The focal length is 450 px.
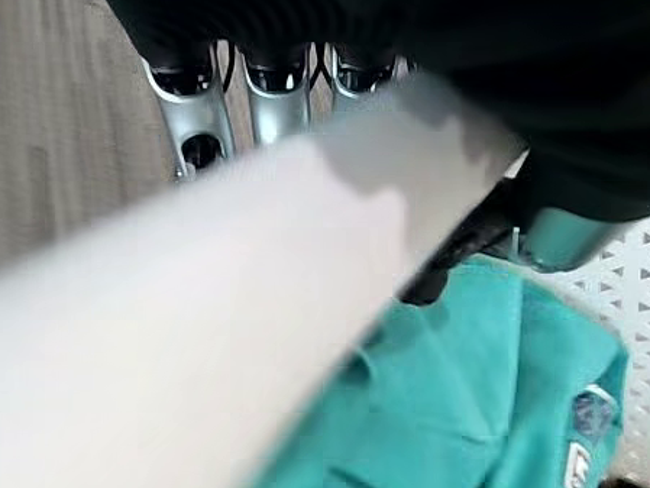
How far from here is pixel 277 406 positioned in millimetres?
63

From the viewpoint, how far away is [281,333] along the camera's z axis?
63 millimetres

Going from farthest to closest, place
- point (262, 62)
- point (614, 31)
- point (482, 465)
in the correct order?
1. point (482, 465)
2. point (262, 62)
3. point (614, 31)

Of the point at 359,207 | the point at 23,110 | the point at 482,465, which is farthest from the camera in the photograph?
the point at 23,110

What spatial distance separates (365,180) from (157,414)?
0.141 feet

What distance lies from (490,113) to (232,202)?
43 millimetres

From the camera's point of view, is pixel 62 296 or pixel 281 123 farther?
pixel 281 123

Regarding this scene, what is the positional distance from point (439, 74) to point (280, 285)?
40 millimetres

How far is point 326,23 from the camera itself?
7.2 centimetres

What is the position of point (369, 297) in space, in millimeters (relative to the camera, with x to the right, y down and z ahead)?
(7, 8, 70)

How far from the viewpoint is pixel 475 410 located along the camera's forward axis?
0.149m

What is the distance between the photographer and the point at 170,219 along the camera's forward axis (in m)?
0.061

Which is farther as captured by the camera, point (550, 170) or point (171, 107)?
point (171, 107)

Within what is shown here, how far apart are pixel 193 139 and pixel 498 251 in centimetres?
8.2

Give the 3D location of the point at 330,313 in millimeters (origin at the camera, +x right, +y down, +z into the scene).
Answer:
(1, 10, 67)

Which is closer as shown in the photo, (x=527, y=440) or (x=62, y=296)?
(x=62, y=296)

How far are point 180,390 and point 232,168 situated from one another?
3.1cm

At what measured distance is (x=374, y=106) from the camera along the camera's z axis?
0.243ft

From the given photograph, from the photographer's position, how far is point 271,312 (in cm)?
6.3

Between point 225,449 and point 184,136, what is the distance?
8.0 cm

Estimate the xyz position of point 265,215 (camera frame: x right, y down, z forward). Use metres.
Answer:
(-0.008, -0.004, 0.064)

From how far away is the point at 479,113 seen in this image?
75mm

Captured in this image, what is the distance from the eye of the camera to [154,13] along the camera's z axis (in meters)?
0.072
